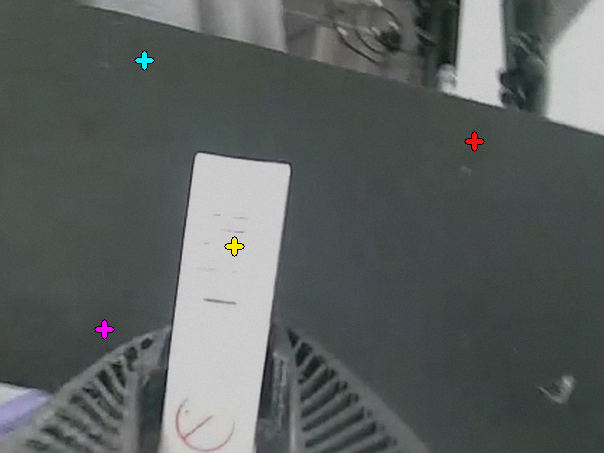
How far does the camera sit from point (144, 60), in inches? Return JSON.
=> {"estimate_in": 15.2}
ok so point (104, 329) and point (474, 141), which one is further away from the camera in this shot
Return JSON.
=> {"estimate": "point (474, 141)"}
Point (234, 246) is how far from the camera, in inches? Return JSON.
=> {"estimate_in": 4.7}
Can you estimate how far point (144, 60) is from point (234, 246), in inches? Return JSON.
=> {"estimate_in": 11.7}
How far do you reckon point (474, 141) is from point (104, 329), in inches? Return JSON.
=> {"estimate_in": 9.6}
